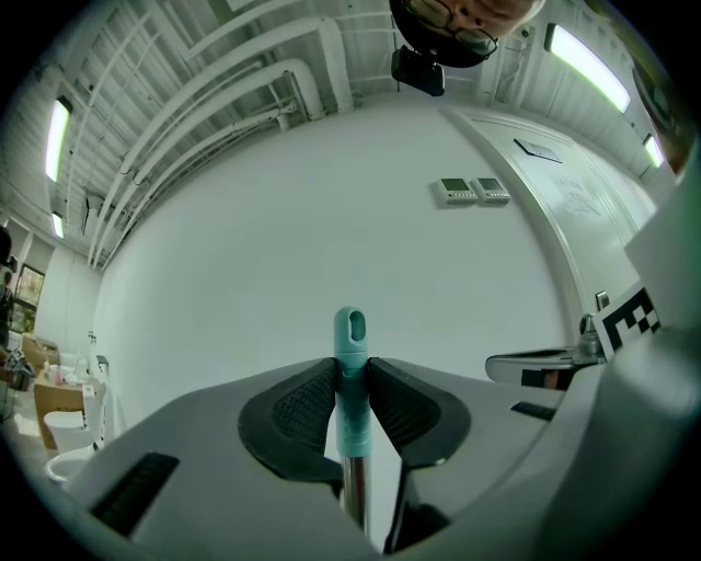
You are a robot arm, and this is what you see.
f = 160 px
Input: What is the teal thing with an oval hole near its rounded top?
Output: It looks like the plastic end of a handle, attached to a shiny metal rod.
Input: nearer the camera? the point at <475, 233> or the spot near <348, 328>
Output: the spot near <348, 328>
Input: quick check: the point at <353, 295> or the point at <239, 281> closer to cam?
Output: the point at <353, 295>
Input: I want the depth gap: how far behind the point at <219, 345> is the point at <232, 201>? Use inches.
Output: 8.1 inches
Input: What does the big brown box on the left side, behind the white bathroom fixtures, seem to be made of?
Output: It seems to be made of cardboard.
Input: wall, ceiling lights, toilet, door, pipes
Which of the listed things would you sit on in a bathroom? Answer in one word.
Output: Toilet
